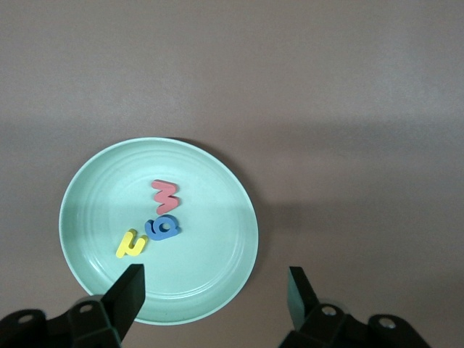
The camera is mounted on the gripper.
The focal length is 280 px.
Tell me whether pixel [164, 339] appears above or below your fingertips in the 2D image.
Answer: In the 2D image, pixel [164, 339] is below the fingertips.
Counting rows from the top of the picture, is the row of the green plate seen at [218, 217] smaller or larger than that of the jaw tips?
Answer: The row number is smaller for the green plate seen at [218, 217].
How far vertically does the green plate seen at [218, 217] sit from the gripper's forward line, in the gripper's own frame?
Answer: Around 8 millimeters up, I think.
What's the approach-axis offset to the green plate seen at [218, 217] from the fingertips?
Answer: It's 134 millimeters.
